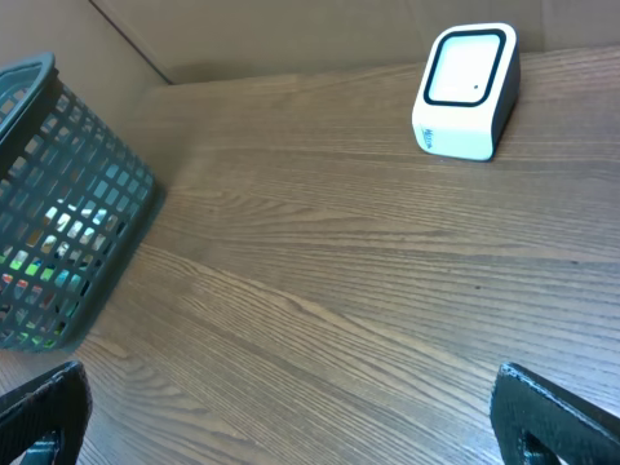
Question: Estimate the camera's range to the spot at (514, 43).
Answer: About 0.427 m from the camera.

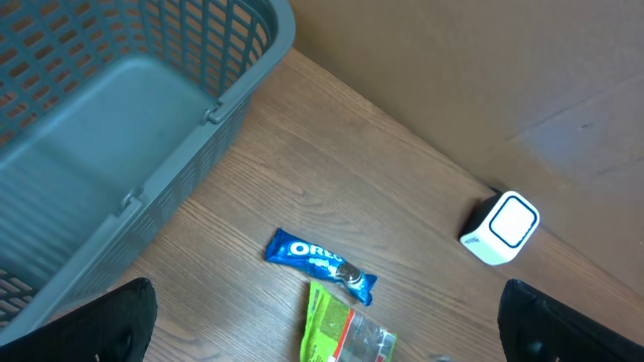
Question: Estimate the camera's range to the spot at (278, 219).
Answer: About 0.559 m from the camera.

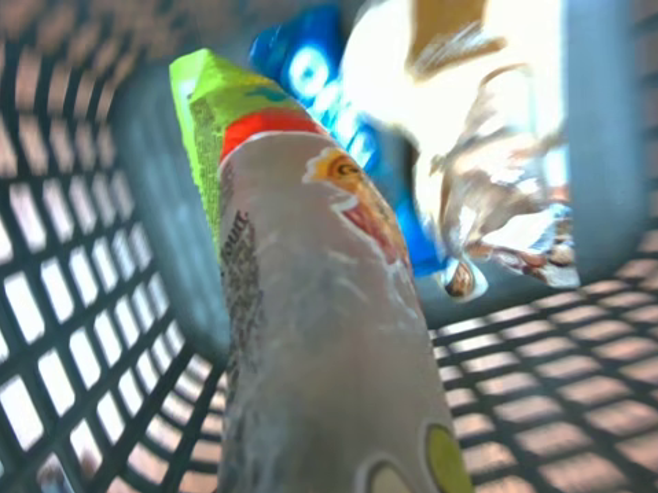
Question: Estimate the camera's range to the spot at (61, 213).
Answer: About 0.222 m from the camera.

